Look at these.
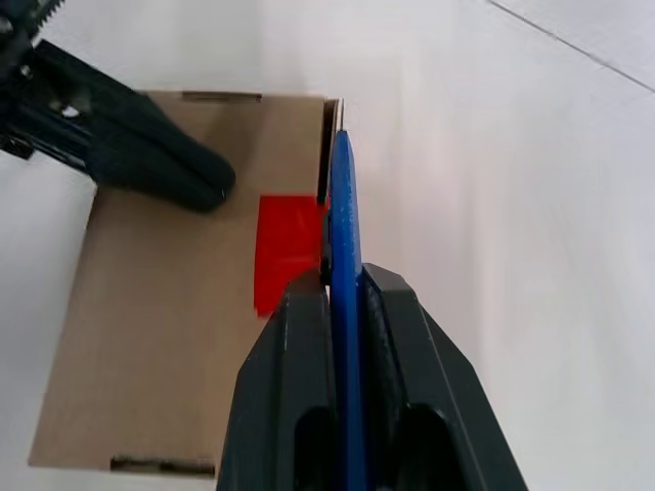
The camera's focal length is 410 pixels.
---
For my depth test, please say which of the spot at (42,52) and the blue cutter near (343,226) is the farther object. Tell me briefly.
Looks like the spot at (42,52).
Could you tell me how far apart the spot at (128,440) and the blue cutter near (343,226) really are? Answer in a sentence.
They're about 94 mm apart.
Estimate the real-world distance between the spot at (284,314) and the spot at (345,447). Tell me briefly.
Just about 23 mm.
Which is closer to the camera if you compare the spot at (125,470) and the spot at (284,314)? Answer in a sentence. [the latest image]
The spot at (284,314) is nearer the lens.
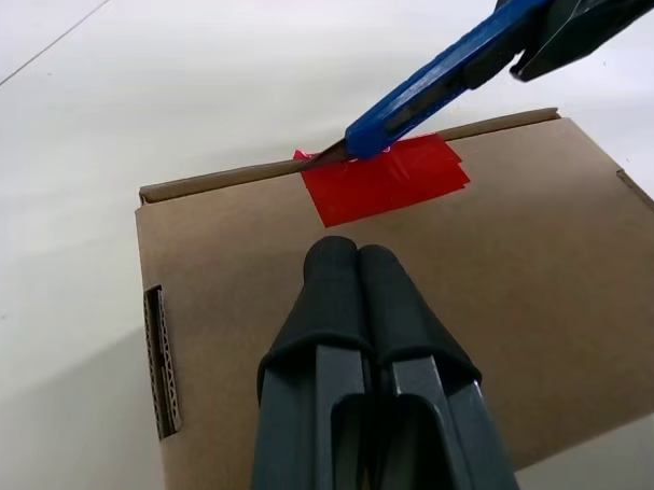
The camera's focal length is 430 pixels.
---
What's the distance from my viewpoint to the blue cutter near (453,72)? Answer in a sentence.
It's about 126 mm away.
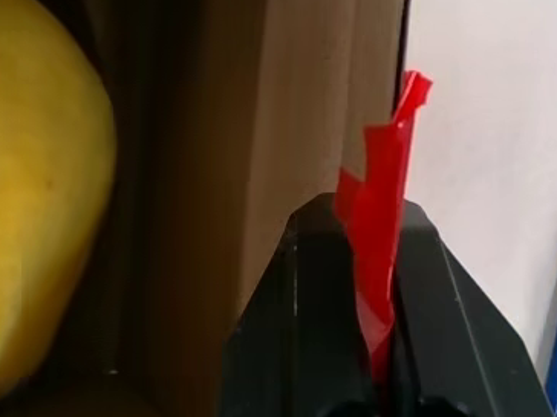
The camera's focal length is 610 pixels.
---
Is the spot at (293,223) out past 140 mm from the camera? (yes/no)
no
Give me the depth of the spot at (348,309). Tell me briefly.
Estimated at 64 mm.
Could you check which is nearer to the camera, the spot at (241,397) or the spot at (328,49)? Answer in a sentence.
The spot at (241,397) is nearer the lens.
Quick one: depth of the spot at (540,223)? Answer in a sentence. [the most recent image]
It's about 210 mm away.
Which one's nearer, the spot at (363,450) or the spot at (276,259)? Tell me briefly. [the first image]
Looks like the spot at (363,450).
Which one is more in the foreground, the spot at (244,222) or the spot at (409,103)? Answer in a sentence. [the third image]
The spot at (409,103) sits closer.
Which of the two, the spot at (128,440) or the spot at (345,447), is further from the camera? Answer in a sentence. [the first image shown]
That would be the spot at (128,440).
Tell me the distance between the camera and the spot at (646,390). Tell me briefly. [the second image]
Around 100 mm.
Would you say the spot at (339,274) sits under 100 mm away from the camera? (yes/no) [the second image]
yes
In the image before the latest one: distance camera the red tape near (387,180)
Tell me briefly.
Approximately 138 mm.
